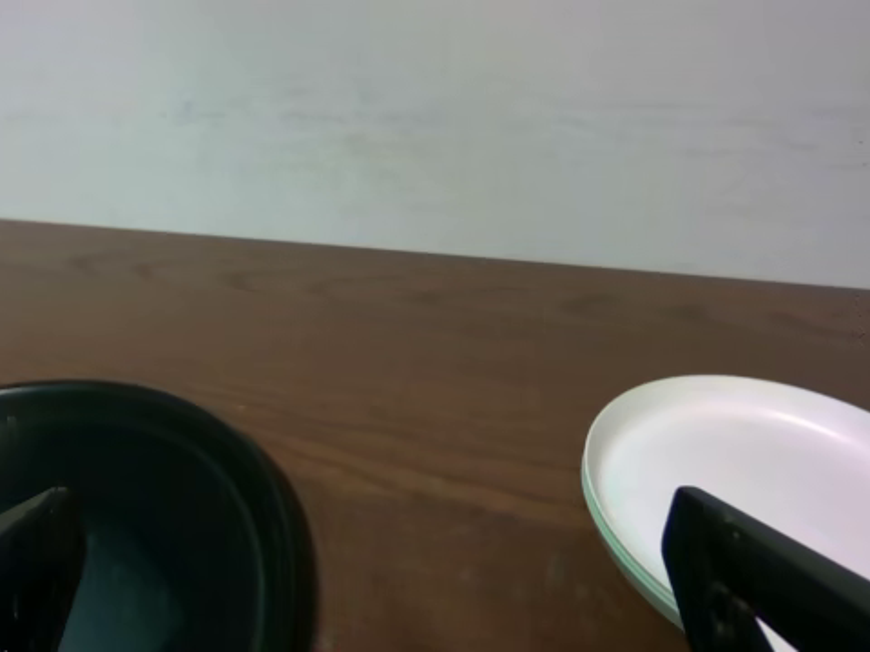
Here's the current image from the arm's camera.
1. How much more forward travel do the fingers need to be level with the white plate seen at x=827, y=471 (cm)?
around 18 cm
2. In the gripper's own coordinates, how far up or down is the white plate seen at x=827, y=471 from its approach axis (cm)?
down by 13 cm
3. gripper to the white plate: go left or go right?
right
